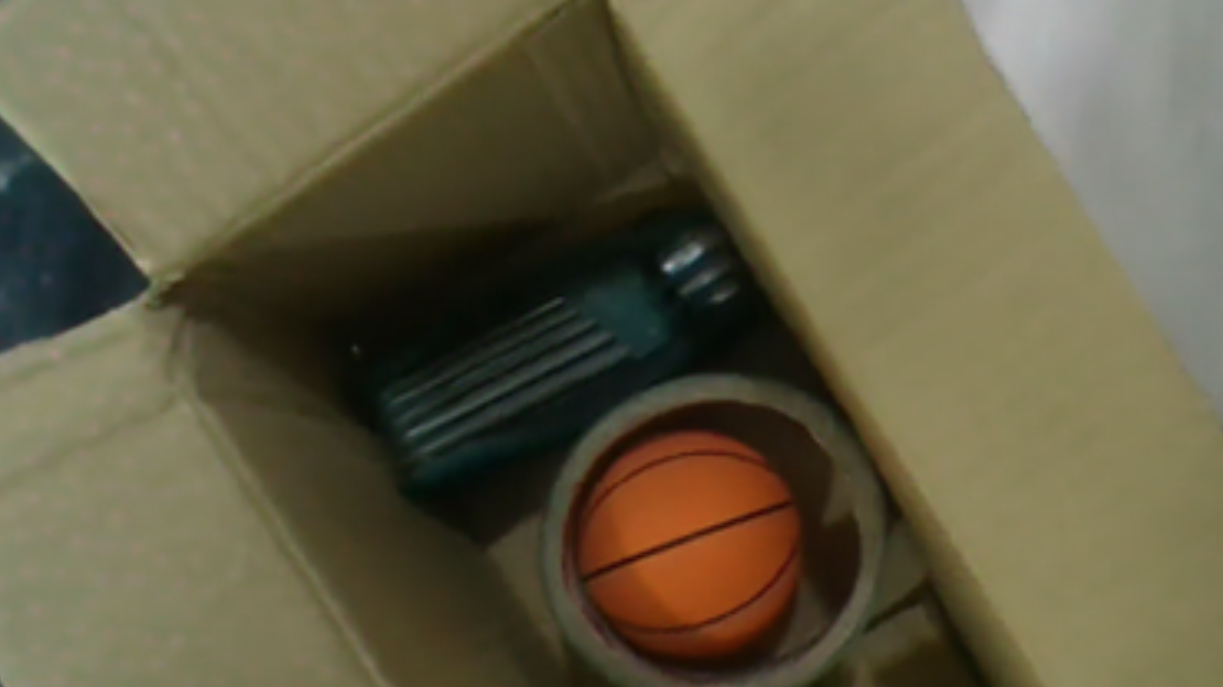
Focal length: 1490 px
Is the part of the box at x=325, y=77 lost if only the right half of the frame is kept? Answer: Yes.
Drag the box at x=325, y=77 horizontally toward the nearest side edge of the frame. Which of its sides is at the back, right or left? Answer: Right.
